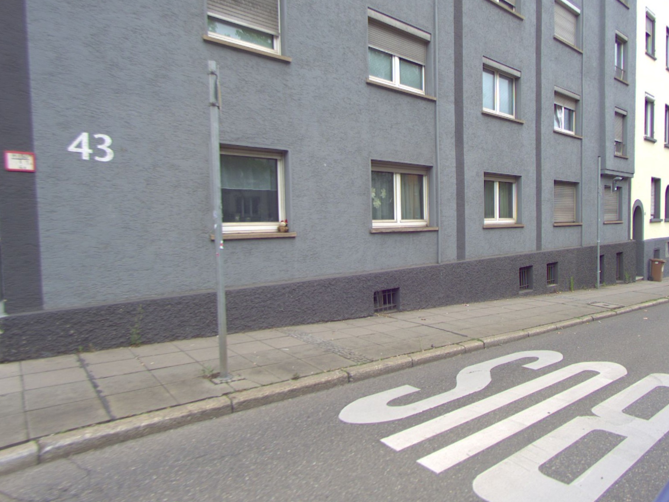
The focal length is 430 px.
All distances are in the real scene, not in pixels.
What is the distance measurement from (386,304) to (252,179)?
3.45m

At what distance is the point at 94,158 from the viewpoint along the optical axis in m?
5.20

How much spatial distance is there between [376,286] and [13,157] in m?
5.52

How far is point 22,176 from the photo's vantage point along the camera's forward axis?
4.82 m

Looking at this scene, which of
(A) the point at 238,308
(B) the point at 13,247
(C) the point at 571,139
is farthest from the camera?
(C) the point at 571,139

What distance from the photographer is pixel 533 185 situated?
37.5 ft

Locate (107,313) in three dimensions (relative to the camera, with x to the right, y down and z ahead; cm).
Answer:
(-270, 72, 527)

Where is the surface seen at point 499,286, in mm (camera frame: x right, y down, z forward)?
(4061, 836, 10389)

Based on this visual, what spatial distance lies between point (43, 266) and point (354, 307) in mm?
4548

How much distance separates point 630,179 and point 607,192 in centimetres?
212

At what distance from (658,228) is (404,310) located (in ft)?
53.4

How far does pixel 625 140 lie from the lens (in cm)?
1513

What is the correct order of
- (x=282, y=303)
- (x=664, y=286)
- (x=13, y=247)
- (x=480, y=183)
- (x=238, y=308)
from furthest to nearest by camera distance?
(x=664, y=286), (x=480, y=183), (x=282, y=303), (x=238, y=308), (x=13, y=247)

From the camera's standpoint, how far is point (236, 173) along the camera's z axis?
22.1 ft

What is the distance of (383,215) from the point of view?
8615 mm

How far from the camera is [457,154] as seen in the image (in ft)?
30.8

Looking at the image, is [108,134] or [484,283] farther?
[484,283]

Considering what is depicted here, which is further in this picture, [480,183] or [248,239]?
[480,183]

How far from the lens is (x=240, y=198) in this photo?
9461mm

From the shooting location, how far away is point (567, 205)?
13.0 metres

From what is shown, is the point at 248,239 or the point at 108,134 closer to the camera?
the point at 108,134

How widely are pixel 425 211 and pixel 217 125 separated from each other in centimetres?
584

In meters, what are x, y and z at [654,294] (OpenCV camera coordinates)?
(9.35, 1.23, 12.10)
